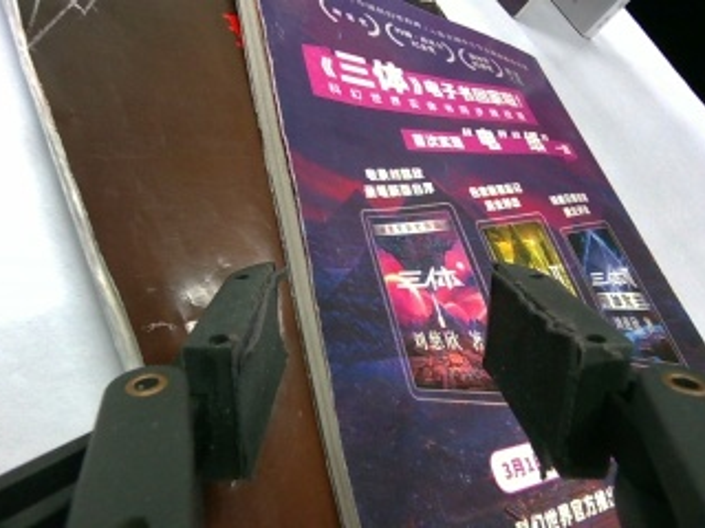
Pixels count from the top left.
In this picture, how far from the camera is the purple book near (450, 166)?
(A) 0.095 metres
(B) 0.330 metres
(C) 0.177 metres
(C)
how far apart the brown book near (164, 166) and the point at (496, 102)
(A) 0.105 metres
(B) 0.226 metres
(C) 0.154 metres
(C)
in the picture how much farther away the brown book near (164, 166) is than the point at (27, 359)
(A) 0.016 metres
(B) 0.061 metres
(C) 0.032 metres
(C)
Could you estimate how far the point at (333, 104) is from the camera?
(A) 0.104 metres
(B) 0.161 metres
(B)
I'd like the distance from the camera to the point at (496, 102).
(A) 0.217 metres
(B) 0.454 metres
(A)
0.08 metres — is the point at (595, 269) closer than that to the camera?
(A) Yes
(B) No
(B)
What's the length of the vector from the point at (595, 269) to the purple book near (450, 166)?
(A) 0.072 metres
(B) 0.179 metres
(C) 0.114 metres
(D) 0.282 metres
(A)
